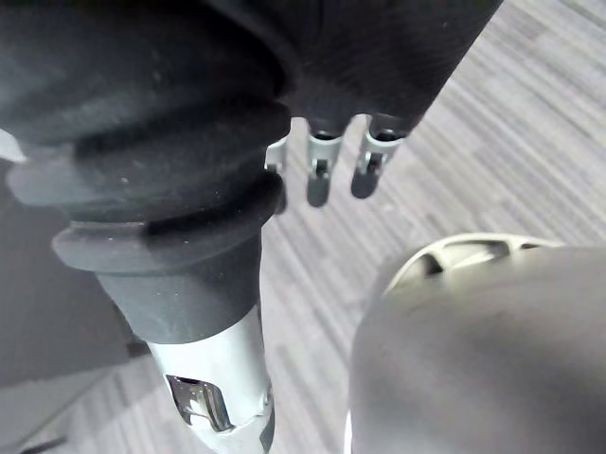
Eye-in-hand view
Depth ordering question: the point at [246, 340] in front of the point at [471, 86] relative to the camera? Yes.
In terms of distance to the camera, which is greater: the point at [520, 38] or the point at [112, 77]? point at [520, 38]
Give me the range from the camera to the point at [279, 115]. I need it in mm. 61
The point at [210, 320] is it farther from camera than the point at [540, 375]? No.
